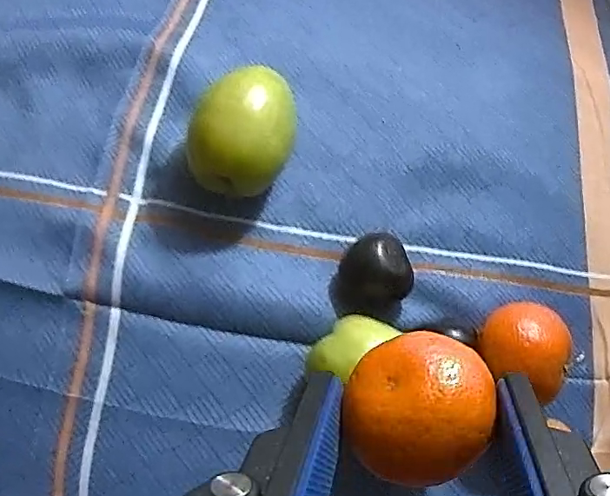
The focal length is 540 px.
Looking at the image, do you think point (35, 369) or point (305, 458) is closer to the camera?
point (305, 458)

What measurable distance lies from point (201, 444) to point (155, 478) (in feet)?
0.067

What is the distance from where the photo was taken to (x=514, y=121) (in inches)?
9.07

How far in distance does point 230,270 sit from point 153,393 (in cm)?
5.2

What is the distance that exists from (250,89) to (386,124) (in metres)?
0.067

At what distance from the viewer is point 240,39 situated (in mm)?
229

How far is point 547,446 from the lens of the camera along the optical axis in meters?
0.087

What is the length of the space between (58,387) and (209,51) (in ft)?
0.496

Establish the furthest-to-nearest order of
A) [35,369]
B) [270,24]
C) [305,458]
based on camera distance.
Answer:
1. [270,24]
2. [35,369]
3. [305,458]

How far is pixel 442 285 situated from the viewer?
0.202 m

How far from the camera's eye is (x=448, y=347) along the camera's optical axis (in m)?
0.117

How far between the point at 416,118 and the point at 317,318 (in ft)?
0.323

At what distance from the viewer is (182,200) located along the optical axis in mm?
201

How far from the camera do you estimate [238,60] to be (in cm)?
22.5

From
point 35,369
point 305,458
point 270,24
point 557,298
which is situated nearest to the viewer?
point 305,458

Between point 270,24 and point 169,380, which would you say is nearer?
point 169,380

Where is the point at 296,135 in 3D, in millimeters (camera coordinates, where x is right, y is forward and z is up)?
(-4, 216, 46)

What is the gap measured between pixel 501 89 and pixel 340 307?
13.4 cm

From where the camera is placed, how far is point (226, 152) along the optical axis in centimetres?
17.7

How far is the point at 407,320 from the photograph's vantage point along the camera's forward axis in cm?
19.5

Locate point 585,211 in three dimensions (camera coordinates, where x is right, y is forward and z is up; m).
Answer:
(0.127, 0.220, 0.017)

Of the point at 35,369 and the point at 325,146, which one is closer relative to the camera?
the point at 35,369

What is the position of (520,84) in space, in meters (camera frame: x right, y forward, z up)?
(0.104, 0.239, 0.081)
